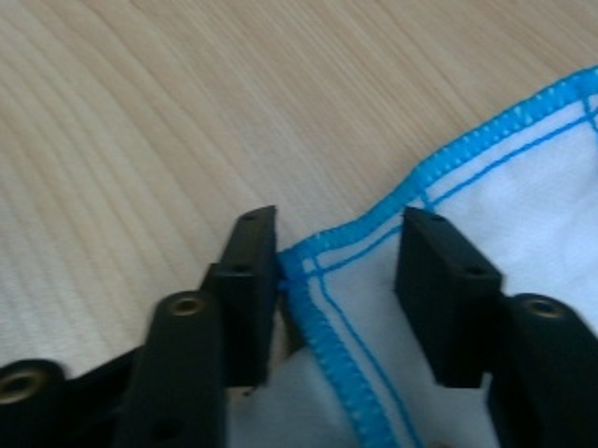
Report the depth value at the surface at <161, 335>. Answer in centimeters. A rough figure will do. 6 centimeters.
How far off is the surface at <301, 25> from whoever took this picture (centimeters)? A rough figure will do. 16 centimeters.
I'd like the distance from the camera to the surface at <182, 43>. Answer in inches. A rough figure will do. 6 inches.
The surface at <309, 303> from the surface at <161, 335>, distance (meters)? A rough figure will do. 0.04 meters.
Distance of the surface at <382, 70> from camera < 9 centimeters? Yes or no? No.
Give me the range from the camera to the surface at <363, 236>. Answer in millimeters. 102 millimeters.
